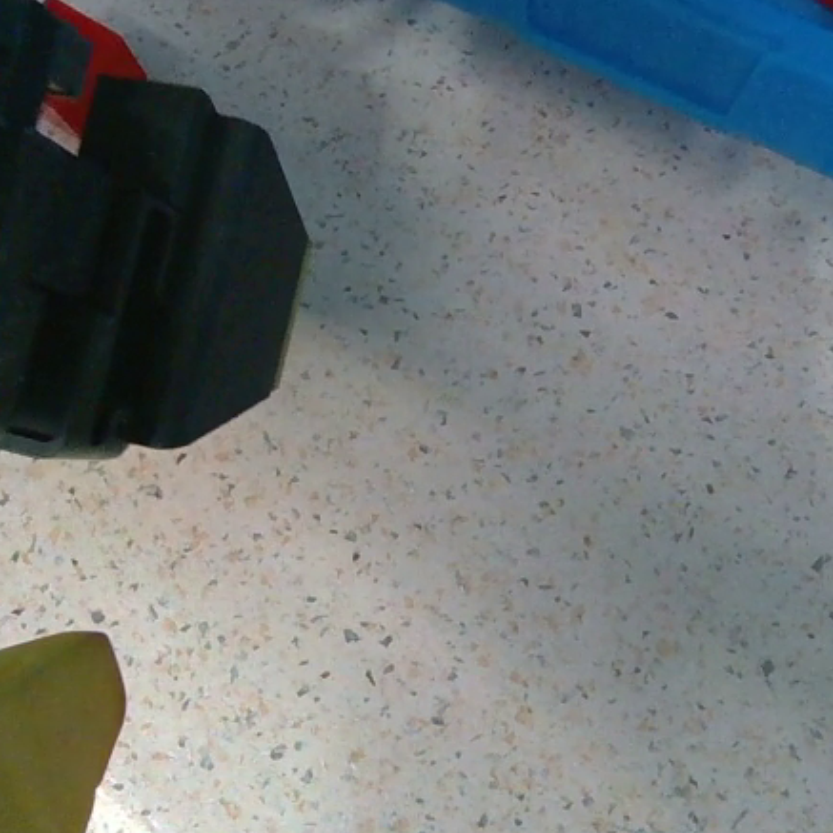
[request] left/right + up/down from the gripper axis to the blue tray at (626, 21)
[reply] 1.4in to the right, 2.9in up.
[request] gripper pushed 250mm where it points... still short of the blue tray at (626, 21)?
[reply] Nope
